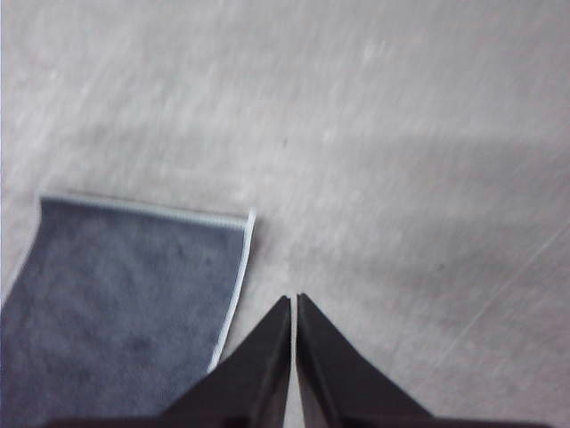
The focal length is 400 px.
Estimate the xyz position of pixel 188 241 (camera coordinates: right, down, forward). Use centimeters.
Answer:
(-8.9, 2.4, 34.5)

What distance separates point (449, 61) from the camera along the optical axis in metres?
0.326

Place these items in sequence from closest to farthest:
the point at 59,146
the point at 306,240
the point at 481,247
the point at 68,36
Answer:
the point at 481,247 → the point at 306,240 → the point at 59,146 → the point at 68,36

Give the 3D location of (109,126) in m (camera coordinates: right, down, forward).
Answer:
(-0.203, -0.096, 0.448)

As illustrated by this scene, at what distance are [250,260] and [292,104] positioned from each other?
14.8 centimetres

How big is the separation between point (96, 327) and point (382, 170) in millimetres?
269

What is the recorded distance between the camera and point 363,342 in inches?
10.34

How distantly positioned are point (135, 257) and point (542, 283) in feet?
1.020

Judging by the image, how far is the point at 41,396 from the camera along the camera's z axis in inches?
13.02

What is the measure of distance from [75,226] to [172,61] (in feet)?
0.678

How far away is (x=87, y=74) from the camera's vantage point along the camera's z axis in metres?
0.504

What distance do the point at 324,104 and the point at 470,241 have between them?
16.9 cm

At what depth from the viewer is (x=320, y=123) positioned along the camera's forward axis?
13.64 inches

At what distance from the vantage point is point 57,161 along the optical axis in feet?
1.490

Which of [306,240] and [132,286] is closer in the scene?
[306,240]

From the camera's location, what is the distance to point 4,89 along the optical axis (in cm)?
56.6

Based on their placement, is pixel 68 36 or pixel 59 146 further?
pixel 68 36

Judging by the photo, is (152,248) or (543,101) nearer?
(543,101)

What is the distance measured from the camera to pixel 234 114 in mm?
387

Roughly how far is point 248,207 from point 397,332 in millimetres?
155

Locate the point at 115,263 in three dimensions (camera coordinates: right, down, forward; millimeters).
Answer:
(-159, 45, 363)

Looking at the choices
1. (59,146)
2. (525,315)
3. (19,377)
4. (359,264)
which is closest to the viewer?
(525,315)

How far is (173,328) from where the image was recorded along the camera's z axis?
316 millimetres
